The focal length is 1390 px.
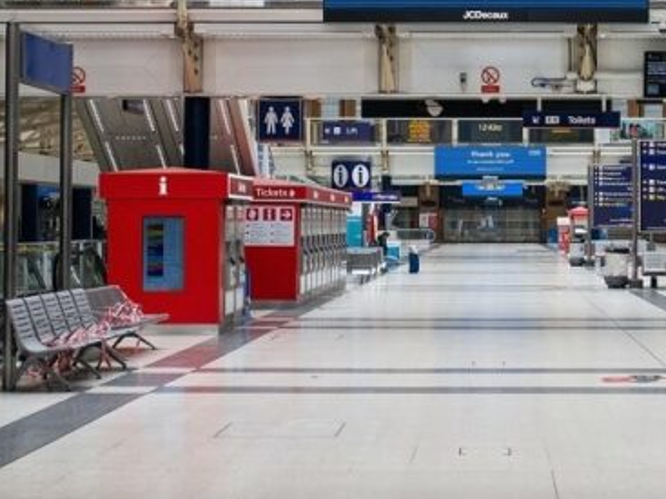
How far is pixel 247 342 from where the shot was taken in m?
18.1

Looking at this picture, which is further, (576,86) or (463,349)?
(576,86)

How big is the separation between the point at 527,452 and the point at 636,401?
280cm

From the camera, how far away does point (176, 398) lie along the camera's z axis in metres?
12.4

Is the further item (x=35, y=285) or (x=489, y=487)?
(x=35, y=285)

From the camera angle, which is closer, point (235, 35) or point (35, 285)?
point (235, 35)

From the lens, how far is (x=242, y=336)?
19.0 meters

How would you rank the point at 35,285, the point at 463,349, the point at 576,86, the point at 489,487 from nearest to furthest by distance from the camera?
1. the point at 489,487
2. the point at 463,349
3. the point at 576,86
4. the point at 35,285

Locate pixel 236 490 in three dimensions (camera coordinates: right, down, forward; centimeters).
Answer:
(-53, 136, 814)

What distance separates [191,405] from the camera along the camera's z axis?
1185 cm

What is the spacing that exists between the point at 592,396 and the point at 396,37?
9.28 meters

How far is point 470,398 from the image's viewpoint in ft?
39.6

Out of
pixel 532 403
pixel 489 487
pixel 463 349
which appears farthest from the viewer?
pixel 463 349

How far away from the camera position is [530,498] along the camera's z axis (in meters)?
7.76

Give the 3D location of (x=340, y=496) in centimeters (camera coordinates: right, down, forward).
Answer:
(5, 137, 791)

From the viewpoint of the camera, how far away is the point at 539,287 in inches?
1249

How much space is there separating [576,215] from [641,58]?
111 ft

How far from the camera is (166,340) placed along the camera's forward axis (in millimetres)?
18246

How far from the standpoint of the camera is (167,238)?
762 inches

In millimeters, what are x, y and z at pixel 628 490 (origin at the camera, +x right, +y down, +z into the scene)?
(1684, 1375, 7913)

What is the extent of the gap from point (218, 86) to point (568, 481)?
13.4 m

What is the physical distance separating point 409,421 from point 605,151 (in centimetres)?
4027

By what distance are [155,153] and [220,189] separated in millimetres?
13696
